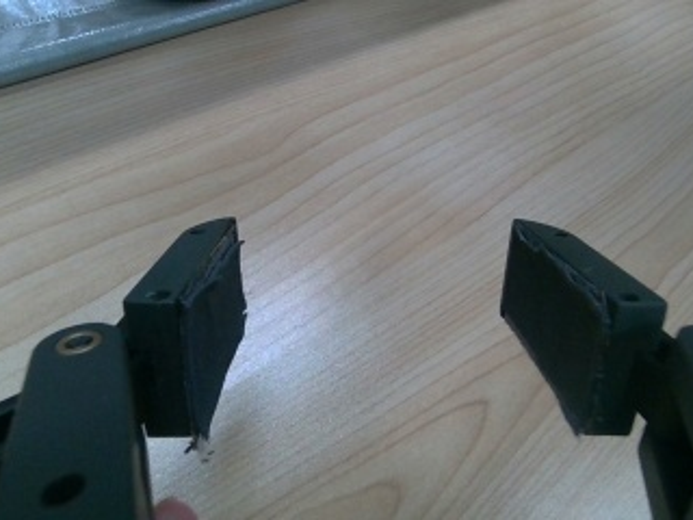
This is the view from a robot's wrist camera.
### Depth difference? the spot at pixel (349, 477) vs. the spot at pixel (66, 462). (Unit: centimetres)
8

### I'd like the distance from the camera to the spot at pixel (1, 163). (Unit: centimetres)
16

### Which is nearer to the camera, would you say: the spot at pixel (624, 408) or the spot at pixel (364, 245)?
spot at pixel (624, 408)

### the spot at pixel (178, 204) vs the spot at pixel (302, 499), which is further away
spot at pixel (178, 204)

### What is the direct line distance between the spot at pixel (624, 408) and the spot at pixel (302, 499), in centimetres?
9

